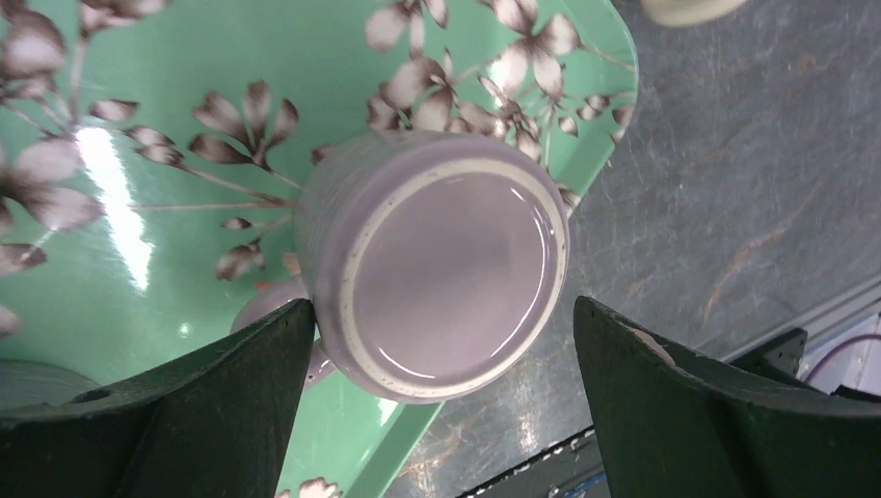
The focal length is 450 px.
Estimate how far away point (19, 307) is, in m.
0.172
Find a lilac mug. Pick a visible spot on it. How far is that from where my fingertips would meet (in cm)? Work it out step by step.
Where the fingertips would meet: at (441, 306), depth: about 14.9 cm
Lilac mug: at (432, 228), depth: about 14.3 cm
Forward = object depth - fingertip depth = 14.3 - 14.9 = -0.6 cm
Right of the fingertips: about -0.3 cm
Down from the fingertips: about -2.6 cm
Total distance = sqrt(forward^2 + right^2 + down^2) = sqrt((-0.6)^2 + (-0.3)^2 + (-2.6)^2) = 2.7 cm
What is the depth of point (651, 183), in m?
0.318
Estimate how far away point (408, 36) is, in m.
0.206
